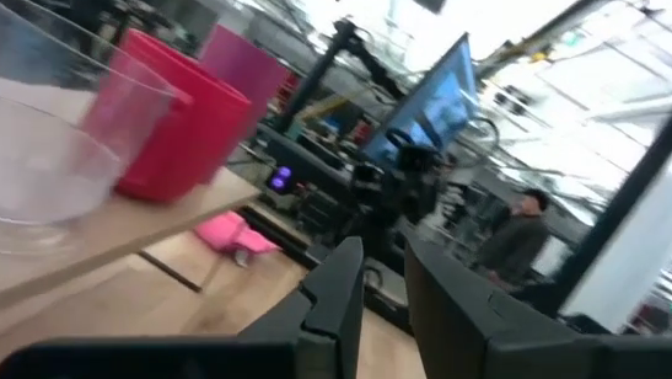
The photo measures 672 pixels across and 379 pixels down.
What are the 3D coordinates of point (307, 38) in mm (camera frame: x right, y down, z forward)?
(-314, -1688, 4445)

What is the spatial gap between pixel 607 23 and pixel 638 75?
0.60 meters

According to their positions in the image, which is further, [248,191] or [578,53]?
[578,53]

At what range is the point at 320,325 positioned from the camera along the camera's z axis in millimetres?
61

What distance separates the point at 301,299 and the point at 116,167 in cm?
16.2

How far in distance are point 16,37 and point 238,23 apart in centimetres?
470.8

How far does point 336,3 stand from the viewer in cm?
433.6

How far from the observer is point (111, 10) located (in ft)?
11.72

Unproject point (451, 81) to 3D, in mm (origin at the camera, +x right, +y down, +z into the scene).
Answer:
(326, -303, 1106)

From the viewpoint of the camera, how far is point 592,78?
382.3cm

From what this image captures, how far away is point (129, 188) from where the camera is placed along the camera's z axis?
26.8 cm

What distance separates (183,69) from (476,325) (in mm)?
227

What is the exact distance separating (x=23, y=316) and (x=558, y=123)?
194.75 inches

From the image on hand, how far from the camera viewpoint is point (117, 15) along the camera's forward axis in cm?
361.6

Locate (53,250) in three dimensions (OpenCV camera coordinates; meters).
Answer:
(-0.130, 0.028, 0.187)

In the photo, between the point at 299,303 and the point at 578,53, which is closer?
the point at 299,303

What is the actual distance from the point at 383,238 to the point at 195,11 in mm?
4039

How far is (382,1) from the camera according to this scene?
425.7 cm

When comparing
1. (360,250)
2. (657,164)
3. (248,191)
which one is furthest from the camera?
(657,164)

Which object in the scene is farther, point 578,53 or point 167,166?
point 578,53

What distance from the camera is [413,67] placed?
4293 millimetres

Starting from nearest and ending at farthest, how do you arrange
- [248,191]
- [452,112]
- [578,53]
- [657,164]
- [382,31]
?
[248,191], [657,164], [452,112], [578,53], [382,31]

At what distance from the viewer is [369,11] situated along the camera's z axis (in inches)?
169.27
